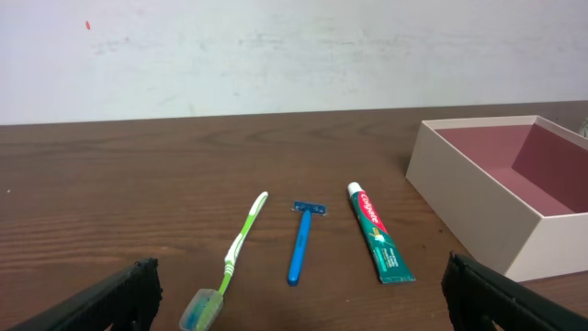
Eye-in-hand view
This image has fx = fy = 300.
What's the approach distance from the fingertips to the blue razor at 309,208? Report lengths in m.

0.235 m.

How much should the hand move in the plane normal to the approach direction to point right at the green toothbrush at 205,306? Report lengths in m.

0.075 m to the left and 0.141 m down.

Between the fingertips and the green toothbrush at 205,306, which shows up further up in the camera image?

The fingertips.

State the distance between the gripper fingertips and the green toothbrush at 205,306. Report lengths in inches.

7.4 in.

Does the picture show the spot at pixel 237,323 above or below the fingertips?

Below.

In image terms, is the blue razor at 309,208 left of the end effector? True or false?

False.

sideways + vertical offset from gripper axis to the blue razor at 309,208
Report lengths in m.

0.015 m to the right and 0.135 m down.

